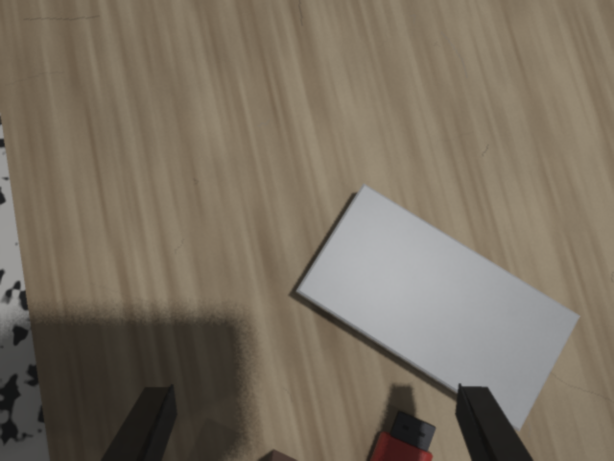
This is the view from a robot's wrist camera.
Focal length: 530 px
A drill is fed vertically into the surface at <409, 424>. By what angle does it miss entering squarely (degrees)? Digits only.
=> 0
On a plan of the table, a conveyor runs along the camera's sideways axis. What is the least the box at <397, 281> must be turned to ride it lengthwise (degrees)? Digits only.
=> 32
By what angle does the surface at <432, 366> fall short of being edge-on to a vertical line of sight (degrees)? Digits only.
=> 89
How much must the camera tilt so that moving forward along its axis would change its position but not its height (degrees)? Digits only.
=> 81
